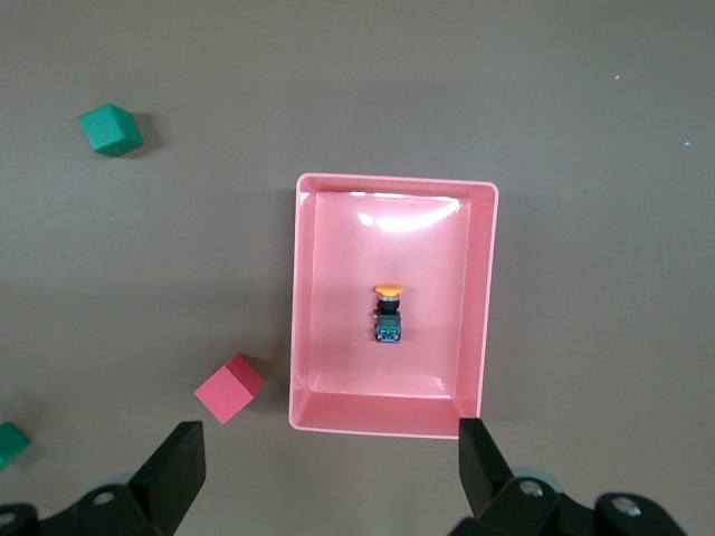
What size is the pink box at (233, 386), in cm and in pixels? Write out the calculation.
Actual size ≈ 8.0 cm
Edges: (209, 408), (253, 368)
Size in pixels = √((253 − 209)² + (408 − 368)²) = 59 px
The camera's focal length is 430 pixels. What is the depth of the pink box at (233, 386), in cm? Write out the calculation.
Distance = focal length × actual size / size in pixels = 430 × 8.0 / 59 = 58.3 cm
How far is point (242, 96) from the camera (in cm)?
60.4
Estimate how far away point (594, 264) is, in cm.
61.2
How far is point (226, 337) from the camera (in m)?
0.642
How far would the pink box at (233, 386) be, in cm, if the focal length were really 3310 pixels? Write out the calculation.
Distance = focal length × actual size / size in pixels = 3310 × 8.0 / 59 = 448.8 cm
